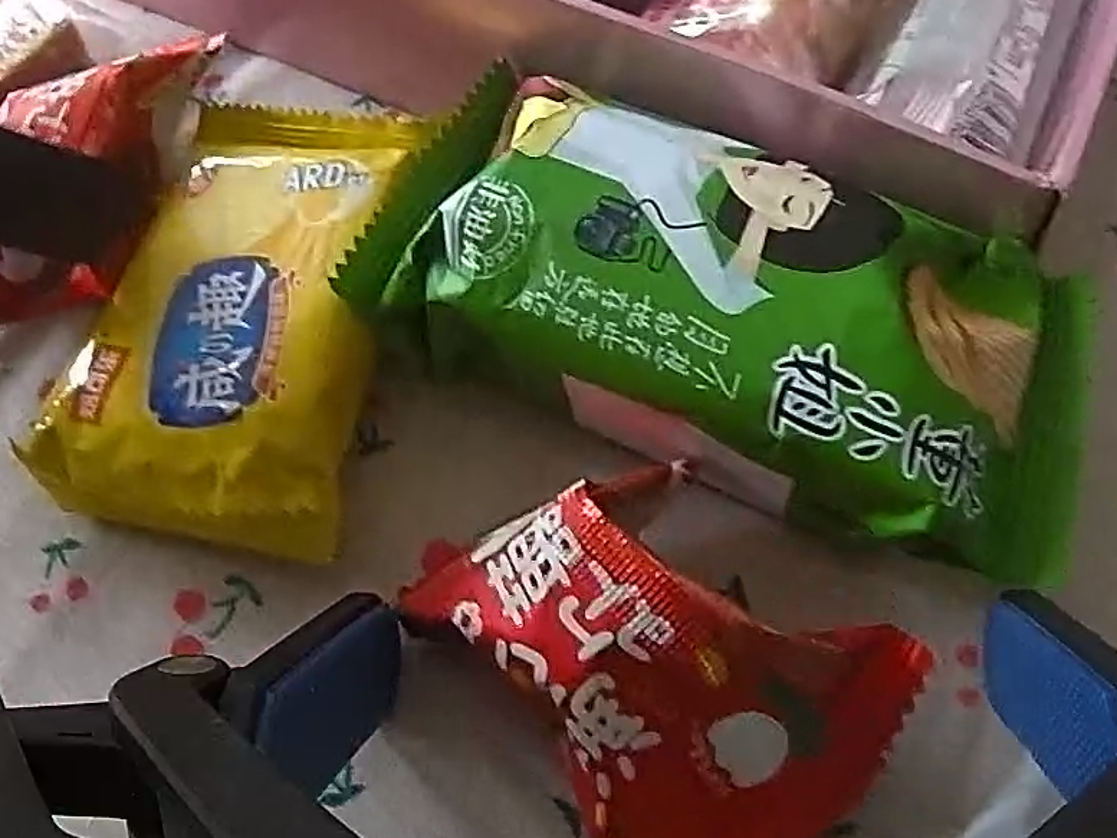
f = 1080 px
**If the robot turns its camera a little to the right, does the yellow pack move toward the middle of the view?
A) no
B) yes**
A) no

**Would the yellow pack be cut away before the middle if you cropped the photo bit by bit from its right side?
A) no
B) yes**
A) no

